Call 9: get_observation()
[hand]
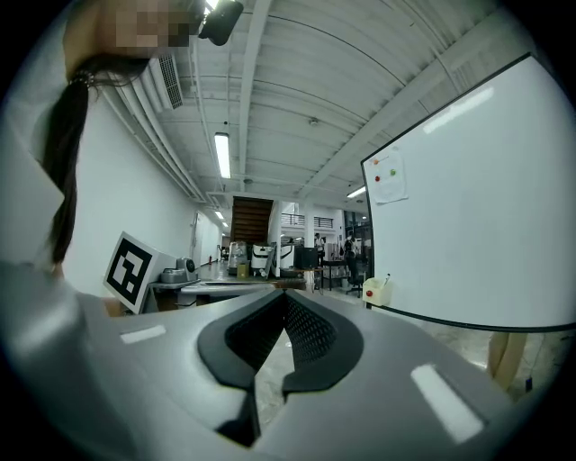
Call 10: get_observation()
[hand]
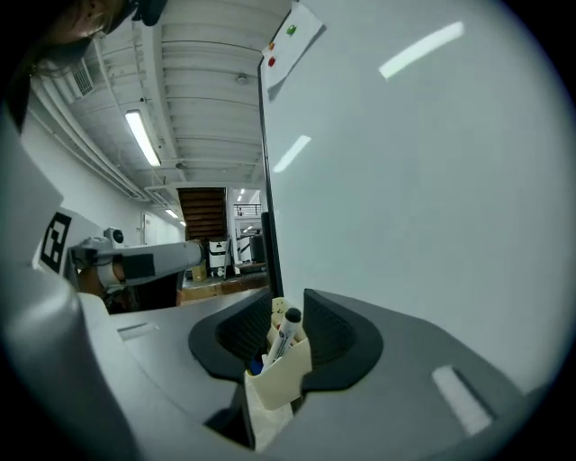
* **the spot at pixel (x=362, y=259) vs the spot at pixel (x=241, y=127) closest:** the spot at pixel (x=362, y=259)
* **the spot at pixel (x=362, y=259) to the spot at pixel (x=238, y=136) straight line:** 8.2 ft
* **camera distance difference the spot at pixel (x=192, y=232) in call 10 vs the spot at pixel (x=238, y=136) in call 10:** 5.7 ft
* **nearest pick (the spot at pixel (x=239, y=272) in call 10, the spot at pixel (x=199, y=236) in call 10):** the spot at pixel (x=239, y=272) in call 10
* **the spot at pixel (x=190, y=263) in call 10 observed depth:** 0.4 ft
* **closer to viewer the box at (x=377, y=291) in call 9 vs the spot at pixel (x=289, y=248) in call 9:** the box at (x=377, y=291) in call 9
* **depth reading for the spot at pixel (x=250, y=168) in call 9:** 8.8 ft
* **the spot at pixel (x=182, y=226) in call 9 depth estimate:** 9.7 ft
